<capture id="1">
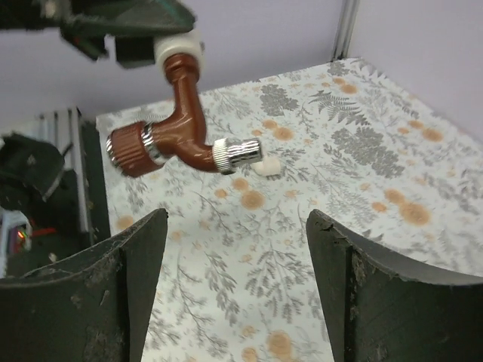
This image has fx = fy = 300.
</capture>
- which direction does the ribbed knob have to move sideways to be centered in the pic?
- Right
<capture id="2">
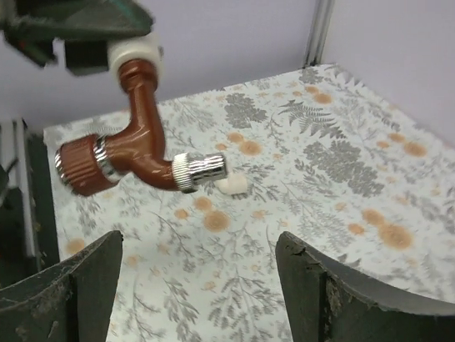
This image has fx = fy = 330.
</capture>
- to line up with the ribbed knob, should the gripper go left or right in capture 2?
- Left
